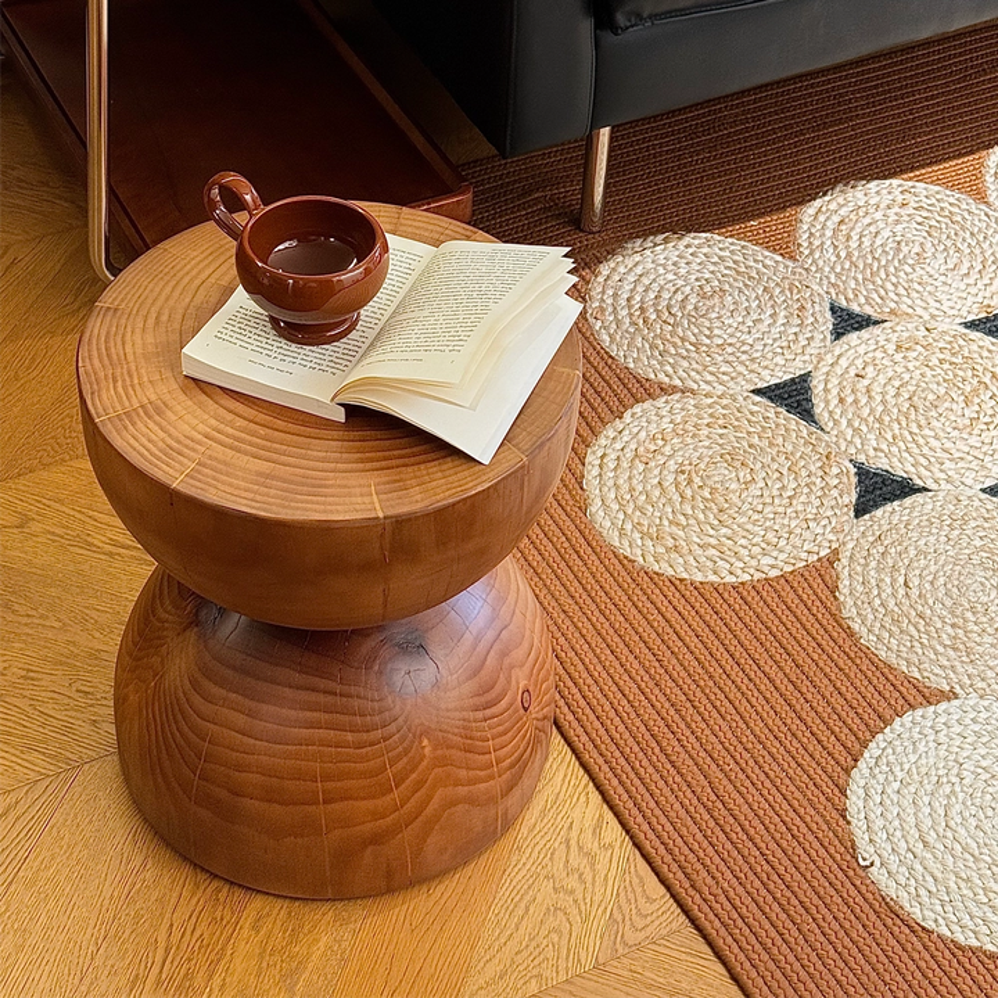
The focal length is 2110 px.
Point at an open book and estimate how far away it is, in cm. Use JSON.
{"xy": [412, 344], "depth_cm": 137.6}
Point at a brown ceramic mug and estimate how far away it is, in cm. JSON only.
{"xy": [304, 258], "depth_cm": 141.0}
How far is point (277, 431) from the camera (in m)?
1.373
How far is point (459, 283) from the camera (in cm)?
143.2
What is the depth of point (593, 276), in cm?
211.2
